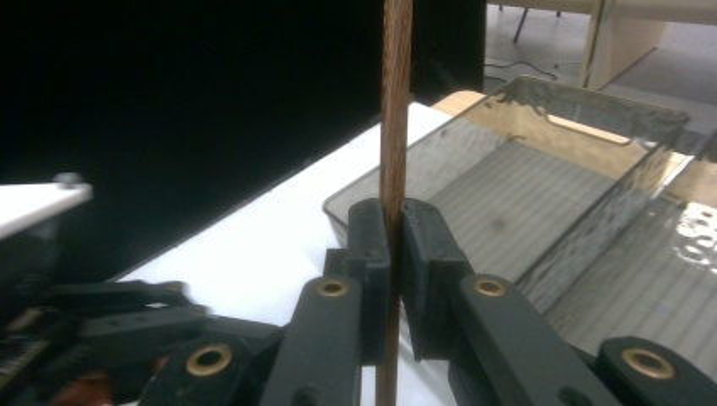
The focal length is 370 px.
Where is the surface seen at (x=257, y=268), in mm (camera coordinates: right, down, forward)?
(-99, 65, 364)

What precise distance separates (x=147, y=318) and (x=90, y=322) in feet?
0.07

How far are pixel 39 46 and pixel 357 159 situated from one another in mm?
497

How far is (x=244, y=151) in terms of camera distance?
2.650 ft

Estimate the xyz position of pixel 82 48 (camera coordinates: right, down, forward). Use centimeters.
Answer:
(-42.4, -23.8, 56.0)

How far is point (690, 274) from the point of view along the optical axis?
0.875ft

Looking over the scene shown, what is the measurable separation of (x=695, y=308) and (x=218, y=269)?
39.1 centimetres

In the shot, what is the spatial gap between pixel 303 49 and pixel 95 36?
38.3 cm

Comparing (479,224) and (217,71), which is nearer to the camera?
(479,224)

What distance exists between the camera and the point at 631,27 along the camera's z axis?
1.58m

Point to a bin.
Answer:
[548,159]

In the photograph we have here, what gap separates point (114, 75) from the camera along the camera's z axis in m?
0.60

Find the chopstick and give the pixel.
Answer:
(394,102)

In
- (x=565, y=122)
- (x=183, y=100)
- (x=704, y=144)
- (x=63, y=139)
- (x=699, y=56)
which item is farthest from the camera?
(x=699, y=56)

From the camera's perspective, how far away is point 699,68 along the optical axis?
1.63m

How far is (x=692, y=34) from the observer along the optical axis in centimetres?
184.6

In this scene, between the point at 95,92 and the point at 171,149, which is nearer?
the point at 95,92

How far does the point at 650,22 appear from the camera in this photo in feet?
5.47

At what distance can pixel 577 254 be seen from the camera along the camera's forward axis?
257 mm
